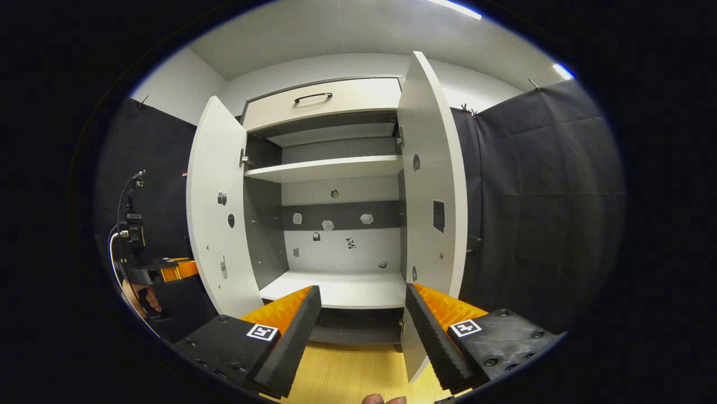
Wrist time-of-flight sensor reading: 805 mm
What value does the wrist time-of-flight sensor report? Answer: The wrist time-of-flight sensor reports 805 mm.
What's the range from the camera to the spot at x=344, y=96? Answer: 40.0 cm.
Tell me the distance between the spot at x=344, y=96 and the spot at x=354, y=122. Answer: 9.8 cm.
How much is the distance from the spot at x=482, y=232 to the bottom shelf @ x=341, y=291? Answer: 85.3 cm.
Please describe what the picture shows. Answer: The picture shows a wide-angle view of a white and dark grey cabinet with its two doors open, empty shelves inside, and a pair of black and orange gripper jaws in the foreground.
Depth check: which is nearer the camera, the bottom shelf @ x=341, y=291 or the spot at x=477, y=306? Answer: The bottom shelf @ x=341, y=291.
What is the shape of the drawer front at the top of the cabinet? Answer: The drawer front is rectangular.
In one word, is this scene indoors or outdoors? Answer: Indoors
